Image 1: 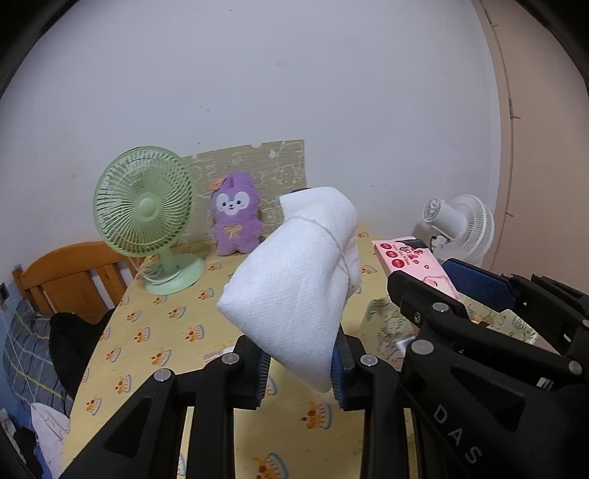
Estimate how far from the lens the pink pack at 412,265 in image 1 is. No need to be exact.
0.13m
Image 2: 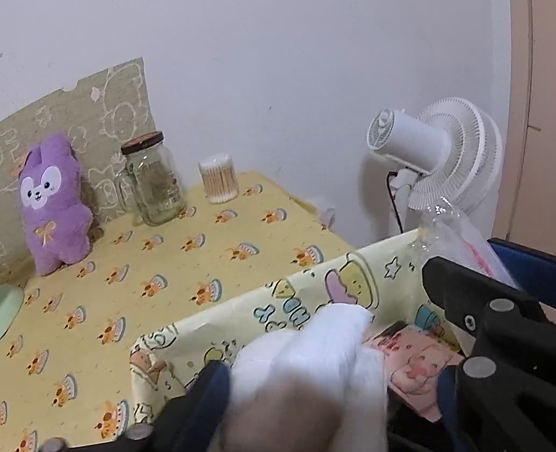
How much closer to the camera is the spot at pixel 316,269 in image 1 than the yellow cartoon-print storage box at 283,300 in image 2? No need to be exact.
0.09m
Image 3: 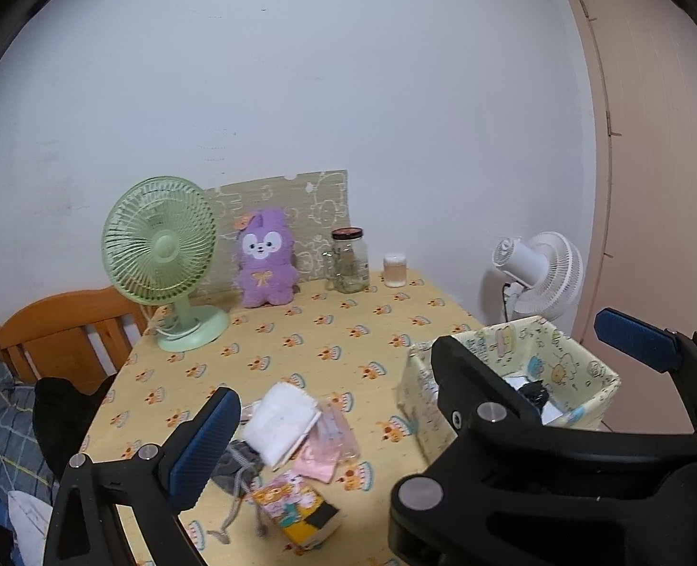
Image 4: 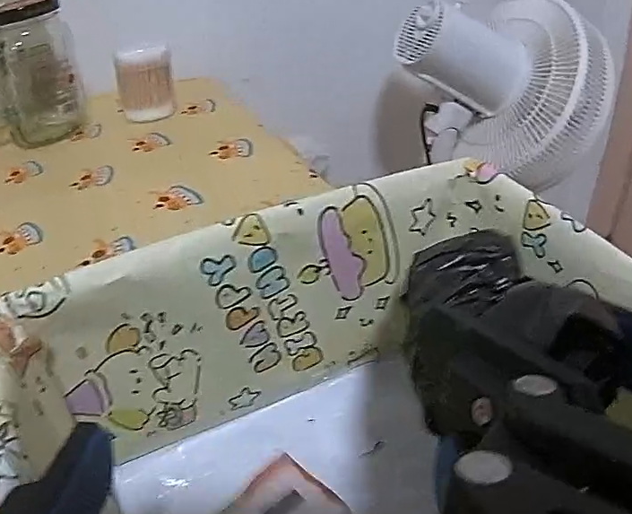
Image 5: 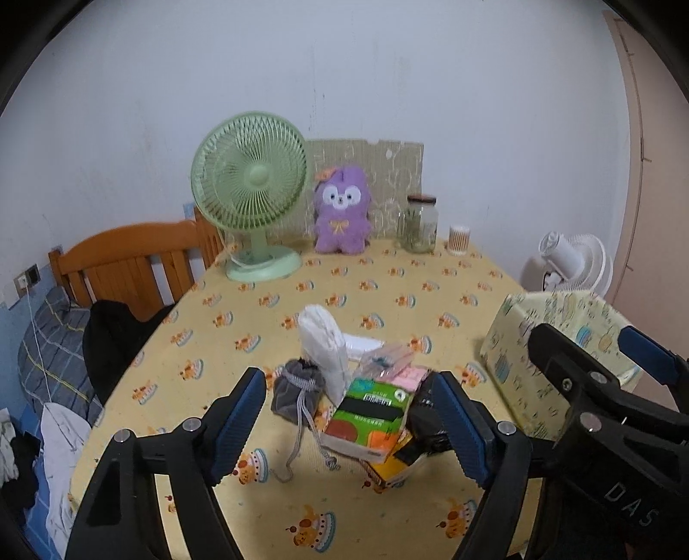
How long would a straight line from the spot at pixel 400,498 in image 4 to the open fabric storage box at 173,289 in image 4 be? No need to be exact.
0.11m
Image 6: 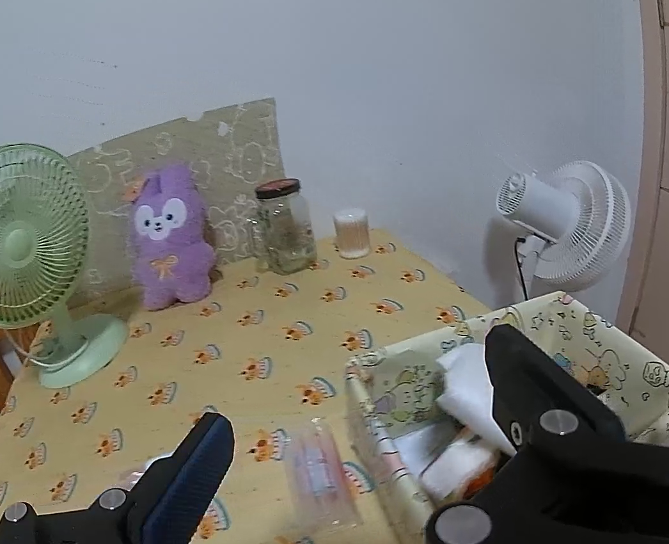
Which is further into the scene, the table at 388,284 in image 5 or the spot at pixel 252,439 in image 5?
The table at 388,284 in image 5
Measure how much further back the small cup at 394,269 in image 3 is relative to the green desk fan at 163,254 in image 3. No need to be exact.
0.29m
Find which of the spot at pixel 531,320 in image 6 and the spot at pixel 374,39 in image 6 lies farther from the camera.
The spot at pixel 374,39 in image 6
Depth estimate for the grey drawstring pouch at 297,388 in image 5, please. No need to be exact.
0.23m
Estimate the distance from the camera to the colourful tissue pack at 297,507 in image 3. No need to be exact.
0.20m
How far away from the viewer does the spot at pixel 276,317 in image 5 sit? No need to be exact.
0.41m
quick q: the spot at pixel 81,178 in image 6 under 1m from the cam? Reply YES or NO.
YES
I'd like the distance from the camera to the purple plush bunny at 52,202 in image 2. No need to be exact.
0.45m
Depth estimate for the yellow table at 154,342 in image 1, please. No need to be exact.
0.33m
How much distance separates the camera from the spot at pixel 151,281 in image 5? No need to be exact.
0.72m
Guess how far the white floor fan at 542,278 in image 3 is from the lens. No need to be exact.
0.71m
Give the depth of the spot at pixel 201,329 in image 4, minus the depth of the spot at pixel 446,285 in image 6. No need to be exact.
-0.34m
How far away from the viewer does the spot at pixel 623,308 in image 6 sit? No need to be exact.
1.10m
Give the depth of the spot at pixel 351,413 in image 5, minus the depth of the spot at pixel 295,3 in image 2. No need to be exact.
-0.37m
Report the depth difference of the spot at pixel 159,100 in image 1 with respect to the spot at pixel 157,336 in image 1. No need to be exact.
0.10m
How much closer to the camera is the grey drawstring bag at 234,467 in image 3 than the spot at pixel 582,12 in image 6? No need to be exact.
0.48m
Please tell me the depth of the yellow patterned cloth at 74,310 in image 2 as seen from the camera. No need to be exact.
0.37m
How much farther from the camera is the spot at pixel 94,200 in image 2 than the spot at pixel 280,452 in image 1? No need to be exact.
0.39m
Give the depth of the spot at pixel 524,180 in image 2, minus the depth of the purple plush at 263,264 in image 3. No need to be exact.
0.27m
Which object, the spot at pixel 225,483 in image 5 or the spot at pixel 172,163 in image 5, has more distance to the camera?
The spot at pixel 172,163 in image 5
